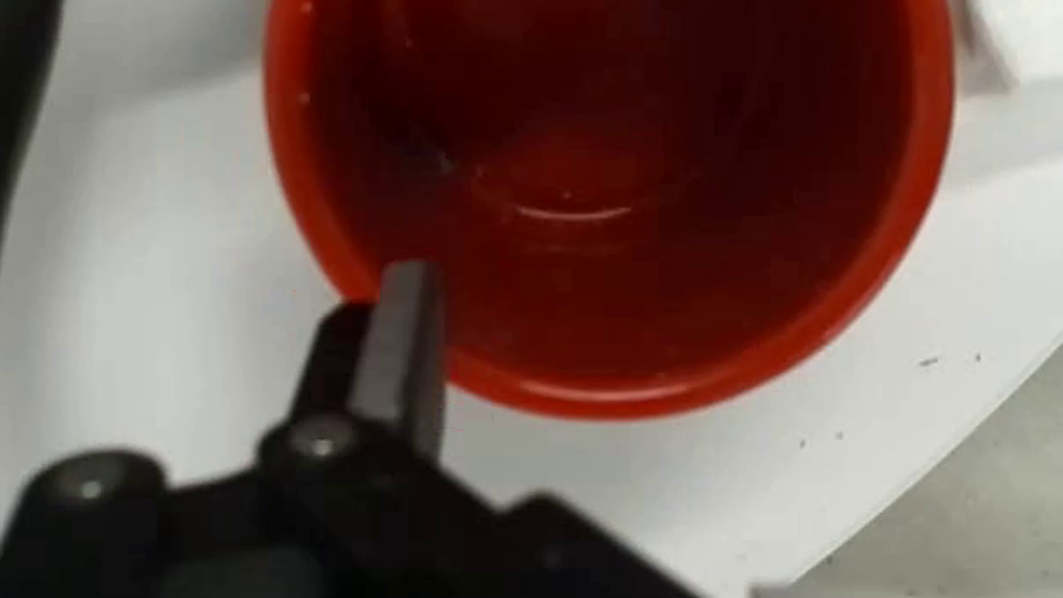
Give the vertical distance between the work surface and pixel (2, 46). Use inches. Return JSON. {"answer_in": 2}
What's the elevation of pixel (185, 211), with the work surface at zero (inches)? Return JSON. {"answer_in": 0}
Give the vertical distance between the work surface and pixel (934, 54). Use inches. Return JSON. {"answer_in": 3}
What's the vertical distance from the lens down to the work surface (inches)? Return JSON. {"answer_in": 10}
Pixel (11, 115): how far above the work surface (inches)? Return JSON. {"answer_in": 2}
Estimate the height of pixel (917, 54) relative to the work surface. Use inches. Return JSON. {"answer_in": 3}
